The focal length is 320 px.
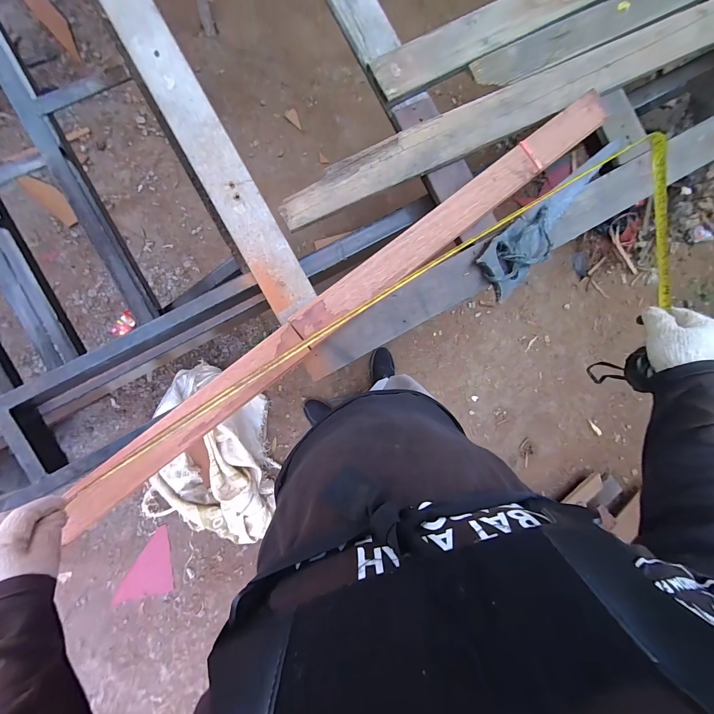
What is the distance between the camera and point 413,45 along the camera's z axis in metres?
0.648

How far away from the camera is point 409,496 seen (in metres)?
0.256

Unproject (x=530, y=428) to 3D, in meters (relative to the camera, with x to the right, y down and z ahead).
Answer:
(0.798, 0.329, 1.449)

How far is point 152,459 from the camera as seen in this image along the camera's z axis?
0.534 meters

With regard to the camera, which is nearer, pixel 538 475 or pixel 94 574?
pixel 94 574

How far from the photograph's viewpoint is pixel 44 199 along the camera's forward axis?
1207 mm

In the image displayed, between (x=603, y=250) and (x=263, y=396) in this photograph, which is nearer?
(x=263, y=396)

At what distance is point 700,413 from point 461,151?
1.929 ft

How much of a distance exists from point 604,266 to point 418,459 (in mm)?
1756

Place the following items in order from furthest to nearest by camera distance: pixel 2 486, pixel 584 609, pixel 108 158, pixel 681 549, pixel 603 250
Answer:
pixel 603 250 → pixel 108 158 → pixel 2 486 → pixel 681 549 → pixel 584 609

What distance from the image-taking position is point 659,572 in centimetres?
17.0

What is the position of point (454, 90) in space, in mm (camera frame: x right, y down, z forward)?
(475, -1301, 1538)

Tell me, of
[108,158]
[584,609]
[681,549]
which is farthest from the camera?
[108,158]

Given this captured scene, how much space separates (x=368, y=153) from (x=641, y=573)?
2.342 ft

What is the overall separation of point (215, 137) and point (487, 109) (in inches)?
22.01

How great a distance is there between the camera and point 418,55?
25.32 inches

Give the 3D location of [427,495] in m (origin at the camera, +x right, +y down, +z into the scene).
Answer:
(0.057, 0.112, 0.255)

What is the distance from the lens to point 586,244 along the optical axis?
4.931ft

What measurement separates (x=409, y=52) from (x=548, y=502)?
83.6cm

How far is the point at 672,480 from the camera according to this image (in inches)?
13.91

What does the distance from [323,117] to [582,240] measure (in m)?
1.347

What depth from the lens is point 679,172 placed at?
75.9 centimetres

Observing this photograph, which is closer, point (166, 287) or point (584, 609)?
point (584, 609)
